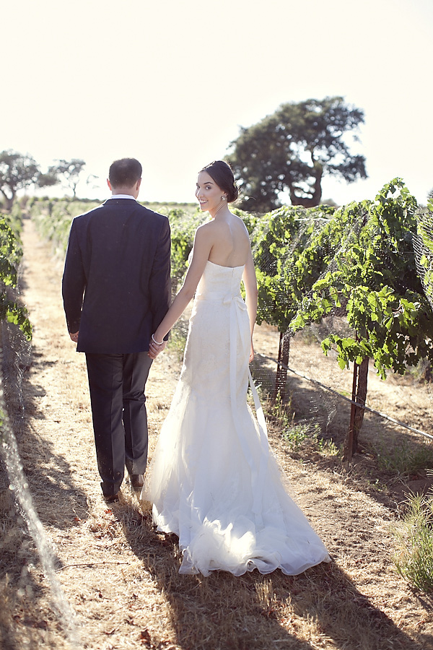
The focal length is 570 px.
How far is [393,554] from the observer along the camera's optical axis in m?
3.20

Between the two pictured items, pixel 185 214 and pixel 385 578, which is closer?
pixel 385 578

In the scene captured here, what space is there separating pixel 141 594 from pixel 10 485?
1293 mm

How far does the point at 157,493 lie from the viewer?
131 inches

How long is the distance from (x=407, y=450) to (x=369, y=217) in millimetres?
2017

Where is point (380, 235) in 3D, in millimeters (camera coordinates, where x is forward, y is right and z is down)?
(4570, 1325, -719)

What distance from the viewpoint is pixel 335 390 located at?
19.0ft

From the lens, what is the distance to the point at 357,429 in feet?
16.0

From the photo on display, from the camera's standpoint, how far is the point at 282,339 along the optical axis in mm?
6172

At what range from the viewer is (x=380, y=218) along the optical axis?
460 centimetres

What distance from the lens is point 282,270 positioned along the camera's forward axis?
602 centimetres

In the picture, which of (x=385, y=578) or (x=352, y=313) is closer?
(x=385, y=578)

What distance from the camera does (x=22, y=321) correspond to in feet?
14.0

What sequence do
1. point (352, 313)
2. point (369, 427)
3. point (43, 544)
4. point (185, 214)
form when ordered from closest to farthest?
point (43, 544)
point (352, 313)
point (369, 427)
point (185, 214)

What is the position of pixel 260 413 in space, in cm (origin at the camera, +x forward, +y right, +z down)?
(344, 27, 54)

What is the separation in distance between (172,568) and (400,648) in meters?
1.12

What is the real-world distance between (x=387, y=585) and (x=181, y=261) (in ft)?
22.7

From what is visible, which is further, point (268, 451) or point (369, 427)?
point (369, 427)

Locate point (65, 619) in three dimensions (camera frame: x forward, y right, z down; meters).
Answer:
(2.43, -0.65, 1.26)

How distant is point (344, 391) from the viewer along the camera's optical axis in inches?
225

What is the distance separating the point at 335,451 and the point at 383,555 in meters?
1.67

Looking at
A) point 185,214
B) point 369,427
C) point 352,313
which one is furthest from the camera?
point 185,214

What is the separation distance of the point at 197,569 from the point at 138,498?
94 centimetres
